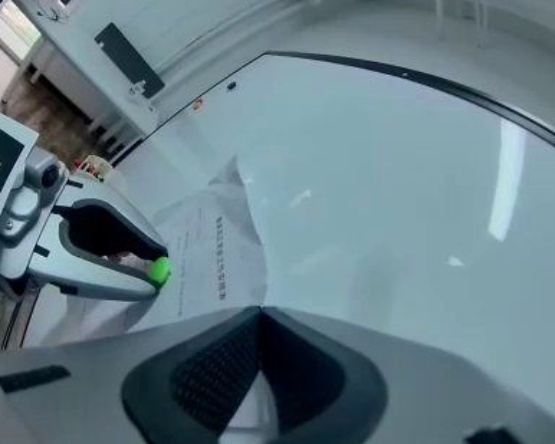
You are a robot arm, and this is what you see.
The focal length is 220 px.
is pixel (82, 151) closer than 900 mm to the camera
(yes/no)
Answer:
no
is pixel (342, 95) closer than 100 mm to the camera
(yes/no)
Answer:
no
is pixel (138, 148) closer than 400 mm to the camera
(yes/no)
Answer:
no
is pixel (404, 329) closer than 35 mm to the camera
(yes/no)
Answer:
no
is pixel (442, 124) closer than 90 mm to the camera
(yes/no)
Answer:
no
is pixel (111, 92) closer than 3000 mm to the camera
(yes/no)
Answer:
yes
